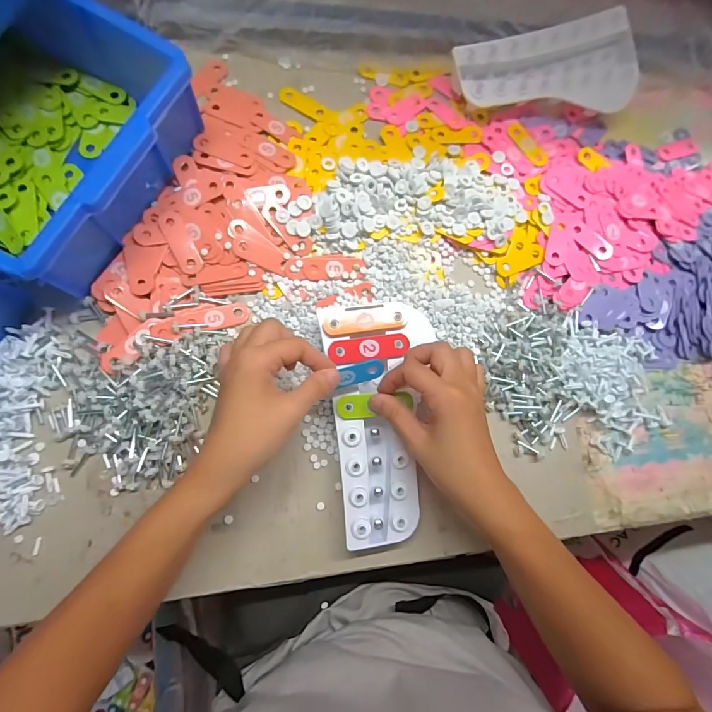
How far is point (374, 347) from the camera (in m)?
0.37
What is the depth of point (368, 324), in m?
0.37
